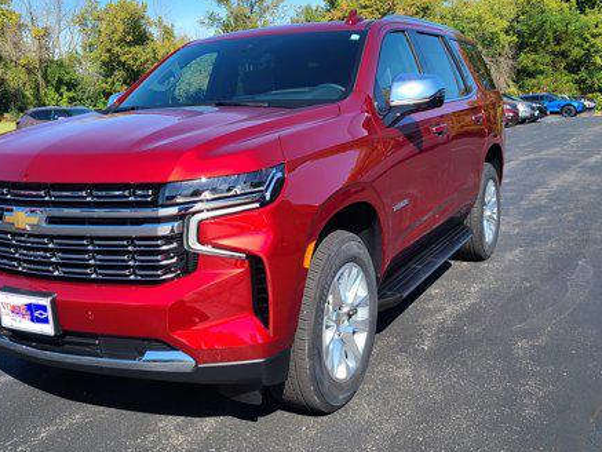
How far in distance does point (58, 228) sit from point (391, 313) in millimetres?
2738

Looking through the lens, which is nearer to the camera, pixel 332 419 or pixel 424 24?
pixel 332 419

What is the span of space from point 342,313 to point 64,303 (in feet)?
4.46

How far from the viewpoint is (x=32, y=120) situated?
23.8 metres

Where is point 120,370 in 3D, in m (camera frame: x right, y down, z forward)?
(-0.77, 0.61, 2.61)

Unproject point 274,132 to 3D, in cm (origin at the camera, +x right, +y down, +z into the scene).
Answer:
(-12, -42, 279)

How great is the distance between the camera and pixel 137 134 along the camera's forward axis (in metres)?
2.82

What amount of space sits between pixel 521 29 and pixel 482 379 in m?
59.3

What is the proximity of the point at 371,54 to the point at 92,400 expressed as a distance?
2.58 metres

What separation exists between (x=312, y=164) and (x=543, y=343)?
2194mm

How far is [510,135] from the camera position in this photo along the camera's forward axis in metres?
24.8

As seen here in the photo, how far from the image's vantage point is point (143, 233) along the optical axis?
2.48 m

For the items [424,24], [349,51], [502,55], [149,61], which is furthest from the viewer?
[502,55]

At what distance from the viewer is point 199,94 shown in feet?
12.9

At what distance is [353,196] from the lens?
10.3ft

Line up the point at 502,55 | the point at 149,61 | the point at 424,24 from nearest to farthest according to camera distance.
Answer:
the point at 424,24 → the point at 149,61 → the point at 502,55

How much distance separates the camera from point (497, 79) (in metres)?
55.1

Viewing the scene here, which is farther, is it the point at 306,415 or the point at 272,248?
the point at 306,415

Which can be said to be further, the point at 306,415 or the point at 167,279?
the point at 306,415

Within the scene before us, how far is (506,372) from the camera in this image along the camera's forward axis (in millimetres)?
3692

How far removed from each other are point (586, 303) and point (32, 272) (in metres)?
3.94

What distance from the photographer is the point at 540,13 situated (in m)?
56.1

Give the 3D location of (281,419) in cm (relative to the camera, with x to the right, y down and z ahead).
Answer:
(-10, 97, 315)
